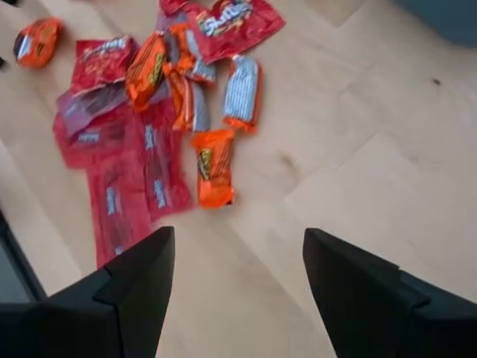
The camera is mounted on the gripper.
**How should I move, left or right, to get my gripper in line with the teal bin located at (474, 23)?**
Right

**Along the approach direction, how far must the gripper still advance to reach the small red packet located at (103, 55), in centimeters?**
25.8 centimeters

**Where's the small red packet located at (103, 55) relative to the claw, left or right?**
Left

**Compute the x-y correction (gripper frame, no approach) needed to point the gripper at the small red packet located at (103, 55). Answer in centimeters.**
Left 12.0 centimeters, then up 6.0 centimeters

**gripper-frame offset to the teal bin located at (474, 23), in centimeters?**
Right 18.8 centimeters, then up 8.2 centimeters, then forward 17.0 centimeters

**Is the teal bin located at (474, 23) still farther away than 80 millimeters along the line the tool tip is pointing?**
Yep

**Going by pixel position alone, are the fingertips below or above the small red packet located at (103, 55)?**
Below

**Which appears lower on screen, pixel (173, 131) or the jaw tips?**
The jaw tips

